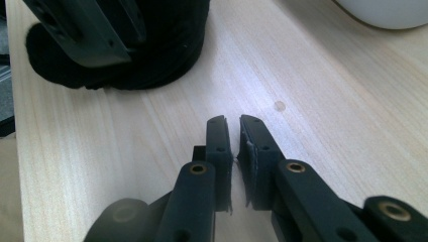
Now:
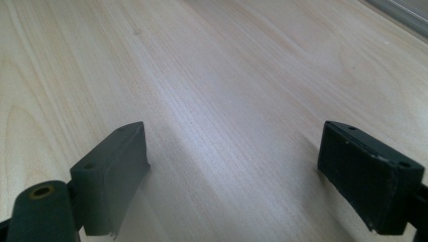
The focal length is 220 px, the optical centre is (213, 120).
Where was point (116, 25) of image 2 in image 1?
[250, 92]
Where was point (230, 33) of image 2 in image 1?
[408, 118]
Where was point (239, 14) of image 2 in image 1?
[418, 84]
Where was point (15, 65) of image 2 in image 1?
[147, 143]
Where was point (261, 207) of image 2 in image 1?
out of view
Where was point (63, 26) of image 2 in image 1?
[187, 89]
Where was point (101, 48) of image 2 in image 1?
[238, 128]
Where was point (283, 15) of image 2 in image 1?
out of view
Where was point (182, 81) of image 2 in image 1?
[350, 193]
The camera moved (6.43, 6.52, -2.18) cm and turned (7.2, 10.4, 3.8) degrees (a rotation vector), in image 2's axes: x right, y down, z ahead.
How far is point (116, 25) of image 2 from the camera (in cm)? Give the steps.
In image 1: (250, 92)
Lens distortion: small
With the camera's turn undone = (250, 92) rotated by (-7.2, -10.4, -3.8) degrees = (209, 119)
Shift in y = 119 - 25 = 94 px
Pixels from centre = 119 - 120 = -1 px
Depth = (focal length * move down - pixels from centre * move ahead) / shift = (220 * 6.52 - (-1) * (-2.18)) / 94 = (1434.4 - 2.18) / 94 = 1432.22 / 94 = 15.2 cm
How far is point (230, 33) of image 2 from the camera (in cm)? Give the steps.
In image 1: (408, 118)
Lens distortion: small
With the camera's turn undone = (408, 118) rotated by (-7.2, -10.4, -3.8) degrees = (347, 134)
Shift in x = 347 - 230 = 117 px
Pixels from centre = 347 - 213 = 134 px
Depth = (focal length * move right - pixels from centre * move ahead) / shift = (220 * 6.43 - 134 * (-2.18)) / 117 = (1414.6 - (-292.12)) / 117 = 1706.72 / 117 = 14.6 cm
